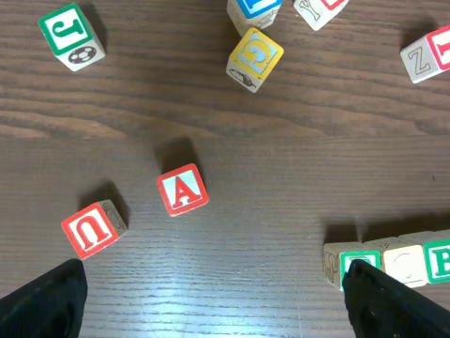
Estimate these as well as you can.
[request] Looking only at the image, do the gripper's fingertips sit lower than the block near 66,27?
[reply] Yes.
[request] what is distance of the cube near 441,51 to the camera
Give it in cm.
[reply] 22.4 cm.
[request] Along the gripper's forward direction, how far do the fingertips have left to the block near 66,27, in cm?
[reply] 16.6 cm.
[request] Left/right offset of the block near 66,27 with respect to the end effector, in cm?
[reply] Left by 10.4 cm.
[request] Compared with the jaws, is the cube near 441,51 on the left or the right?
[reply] Right.
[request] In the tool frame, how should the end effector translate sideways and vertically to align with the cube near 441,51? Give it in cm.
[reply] Right by 17.0 cm, up by 5.3 cm.
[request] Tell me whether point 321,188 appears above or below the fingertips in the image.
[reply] Above.
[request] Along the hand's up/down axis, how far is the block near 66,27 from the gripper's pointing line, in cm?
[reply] Up by 6.8 cm.
